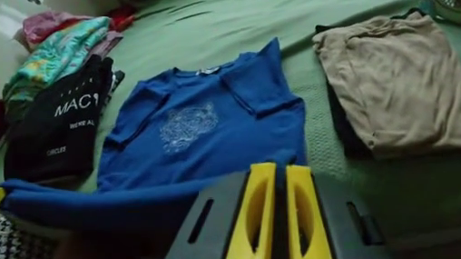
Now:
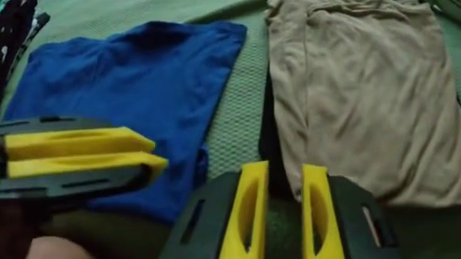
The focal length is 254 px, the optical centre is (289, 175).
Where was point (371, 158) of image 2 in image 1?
[412, 118]
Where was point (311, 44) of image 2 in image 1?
[353, 61]
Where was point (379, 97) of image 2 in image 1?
[409, 83]
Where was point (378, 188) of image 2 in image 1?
[421, 135]
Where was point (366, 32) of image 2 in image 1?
[389, 45]
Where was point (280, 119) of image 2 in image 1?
[347, 107]
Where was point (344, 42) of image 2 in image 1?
[375, 54]
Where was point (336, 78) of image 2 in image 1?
[376, 77]
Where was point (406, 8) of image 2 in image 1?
[413, 23]
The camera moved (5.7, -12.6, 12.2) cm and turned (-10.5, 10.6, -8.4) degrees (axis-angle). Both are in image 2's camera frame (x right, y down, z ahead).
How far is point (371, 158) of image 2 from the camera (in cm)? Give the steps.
In image 1: (412, 118)
Lens distortion: too large to triangulate
Depth by eye ~ 29.4 cm
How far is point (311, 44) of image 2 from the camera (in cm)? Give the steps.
In image 1: (353, 61)
Lens distortion: too large to triangulate
Depth by eye ~ 36.7 cm
